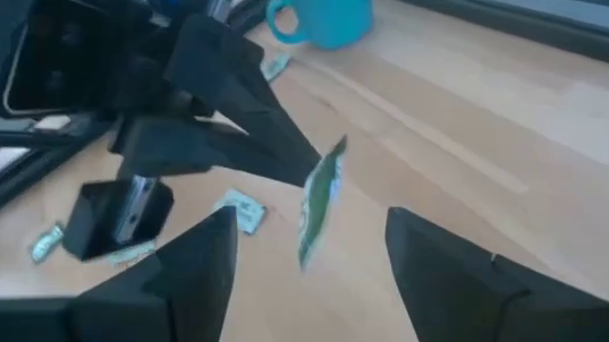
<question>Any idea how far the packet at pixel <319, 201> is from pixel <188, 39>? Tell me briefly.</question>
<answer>8.5 cm</answer>
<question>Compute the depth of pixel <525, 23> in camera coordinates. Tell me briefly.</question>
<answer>It's 39.4 cm away.</answer>
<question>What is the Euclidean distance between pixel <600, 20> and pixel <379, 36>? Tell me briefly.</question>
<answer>Around 22.2 cm.</answer>
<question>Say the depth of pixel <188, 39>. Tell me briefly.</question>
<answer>About 14.7 cm.</answer>
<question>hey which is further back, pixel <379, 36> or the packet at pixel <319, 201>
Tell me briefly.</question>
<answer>Pixel <379, 36> is further away.</answer>
